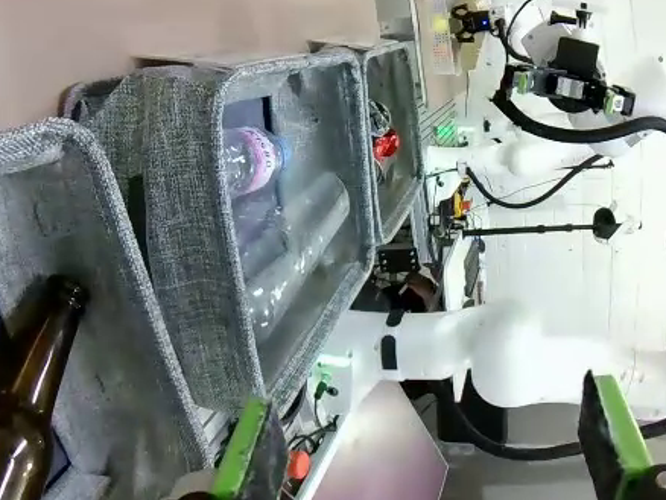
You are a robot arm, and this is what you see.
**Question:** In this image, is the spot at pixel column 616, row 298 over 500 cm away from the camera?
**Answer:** no

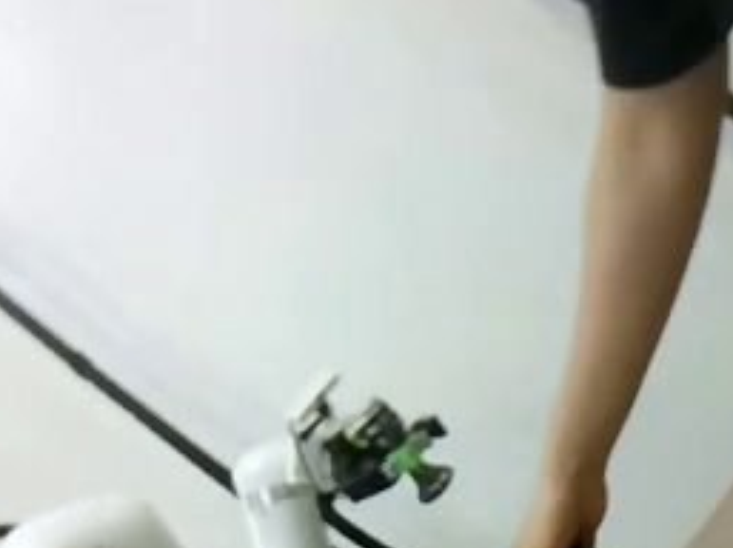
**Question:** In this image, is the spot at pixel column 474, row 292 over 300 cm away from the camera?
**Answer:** no

